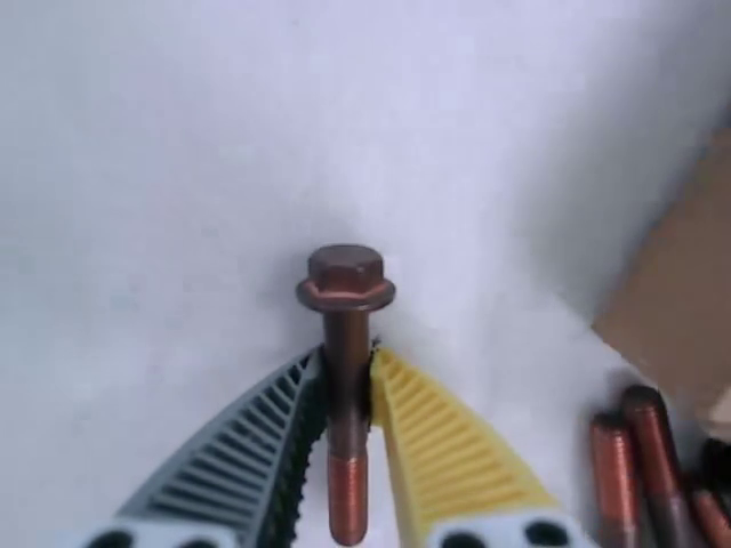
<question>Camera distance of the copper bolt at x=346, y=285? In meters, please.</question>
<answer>0.103</answer>
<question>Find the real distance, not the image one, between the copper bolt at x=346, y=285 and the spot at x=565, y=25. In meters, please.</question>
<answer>0.072</answer>
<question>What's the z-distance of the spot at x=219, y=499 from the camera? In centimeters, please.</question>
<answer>8.2</answer>
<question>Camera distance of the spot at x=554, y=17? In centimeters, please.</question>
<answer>10.9</answer>
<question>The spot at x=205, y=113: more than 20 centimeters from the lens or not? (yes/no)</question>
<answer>no</answer>
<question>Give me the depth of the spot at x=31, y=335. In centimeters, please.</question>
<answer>12.5</answer>
